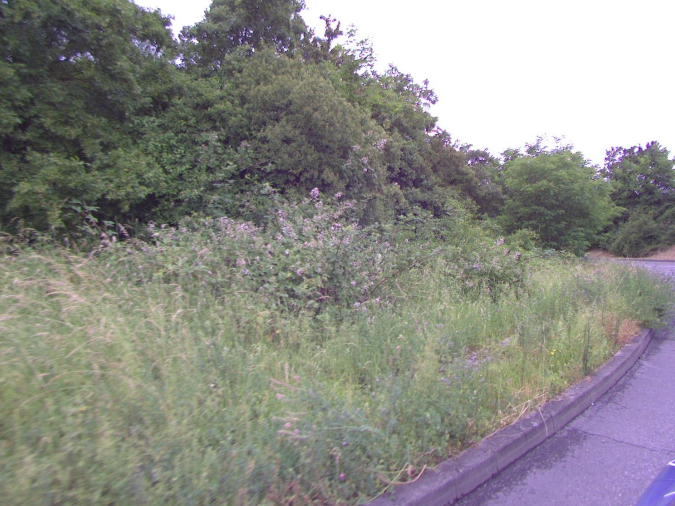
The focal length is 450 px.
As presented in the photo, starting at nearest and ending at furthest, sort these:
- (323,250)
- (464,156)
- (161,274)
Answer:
(161,274) → (323,250) → (464,156)

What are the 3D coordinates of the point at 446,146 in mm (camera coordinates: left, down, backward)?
(-4662, -4390, -19407)

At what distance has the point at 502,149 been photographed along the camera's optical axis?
23895 millimetres

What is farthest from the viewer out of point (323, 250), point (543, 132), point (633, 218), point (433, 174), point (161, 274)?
point (633, 218)

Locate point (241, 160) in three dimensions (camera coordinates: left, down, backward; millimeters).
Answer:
(1873, -1740, -8696)

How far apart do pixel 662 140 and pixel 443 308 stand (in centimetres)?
4935

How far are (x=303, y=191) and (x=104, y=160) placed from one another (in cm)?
366

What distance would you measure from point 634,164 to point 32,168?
48.7 meters

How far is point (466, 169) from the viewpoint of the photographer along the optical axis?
18782 millimetres

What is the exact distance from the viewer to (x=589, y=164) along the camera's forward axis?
21259mm

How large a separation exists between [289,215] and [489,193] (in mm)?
14192

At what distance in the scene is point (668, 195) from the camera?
40734 mm

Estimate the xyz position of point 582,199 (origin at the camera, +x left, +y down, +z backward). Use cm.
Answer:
(-895, -188, -1679)

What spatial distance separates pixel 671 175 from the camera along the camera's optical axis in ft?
137

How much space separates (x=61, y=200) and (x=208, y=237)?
2303 mm

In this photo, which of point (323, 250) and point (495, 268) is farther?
point (495, 268)

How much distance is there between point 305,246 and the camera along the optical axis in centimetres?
624

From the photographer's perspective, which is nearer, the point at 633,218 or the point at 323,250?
the point at 323,250

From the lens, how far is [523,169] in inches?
668

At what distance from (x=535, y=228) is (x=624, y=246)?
27.9 metres

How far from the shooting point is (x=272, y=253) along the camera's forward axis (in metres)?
6.11

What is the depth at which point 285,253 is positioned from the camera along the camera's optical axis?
5.93m

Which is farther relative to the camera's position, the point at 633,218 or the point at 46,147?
the point at 633,218
